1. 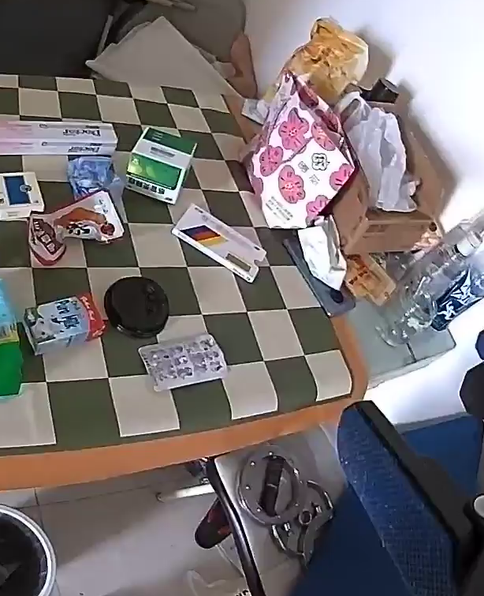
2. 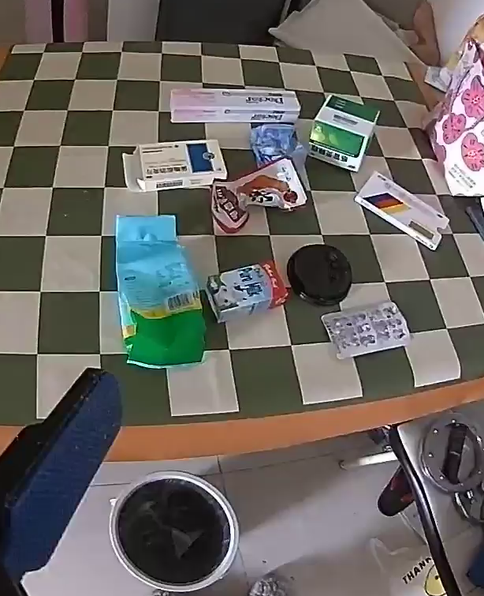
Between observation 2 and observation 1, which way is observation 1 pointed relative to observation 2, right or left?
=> right
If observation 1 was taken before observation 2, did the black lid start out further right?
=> no
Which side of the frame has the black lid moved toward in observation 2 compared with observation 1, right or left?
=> right
